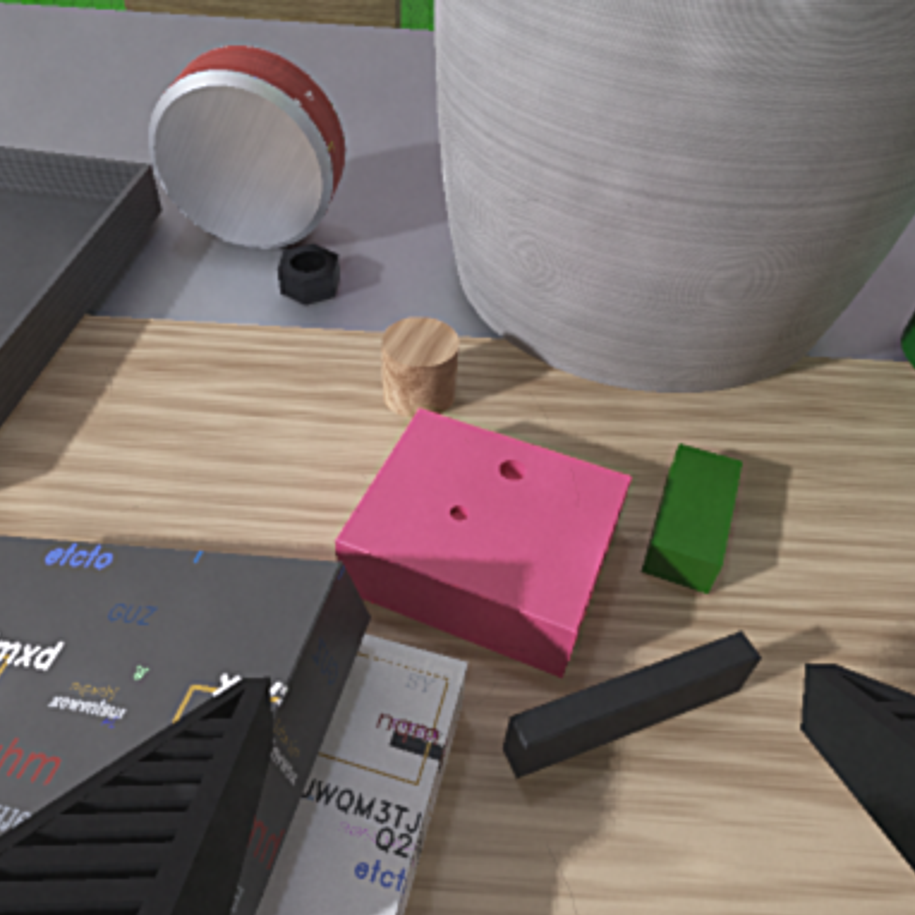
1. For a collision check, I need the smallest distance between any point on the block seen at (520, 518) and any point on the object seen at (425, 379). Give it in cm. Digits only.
2.1
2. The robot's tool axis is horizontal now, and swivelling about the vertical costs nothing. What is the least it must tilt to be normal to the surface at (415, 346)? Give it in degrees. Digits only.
90
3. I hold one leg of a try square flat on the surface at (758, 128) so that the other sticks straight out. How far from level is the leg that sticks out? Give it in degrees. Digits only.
2
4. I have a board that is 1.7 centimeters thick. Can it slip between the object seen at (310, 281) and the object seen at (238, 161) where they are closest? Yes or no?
No.
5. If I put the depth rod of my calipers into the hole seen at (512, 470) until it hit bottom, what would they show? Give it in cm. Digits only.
0.5
